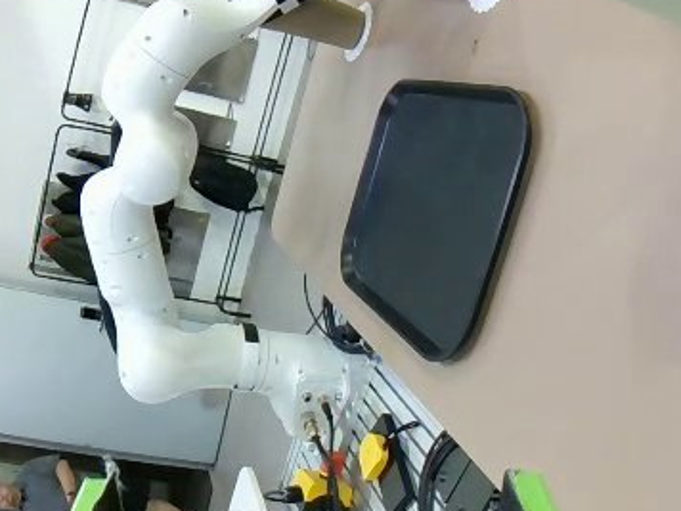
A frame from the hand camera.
From the camera, how far is point (345, 167)? Reply in plain English. Answer: Maybe 0.99 metres.
How far is point (217, 232) from where the picture was taken? Reply in plain English. Answer: About 4.62 metres.
hey which is further back, point (192, 464) or point (329, 387)
Reply in plain English. Answer: It's point (192, 464).
How far from point (393, 182) is point (192, 464)? Reply in plain English. Answer: About 4.18 metres apart.
How much further away from here is point (203, 180) than point (393, 182)? Reply in plain English. Answer: Something like 3.37 metres.
Report the depth value at point (230, 450). Reply in plain English. Answer: That's 4.31 metres.
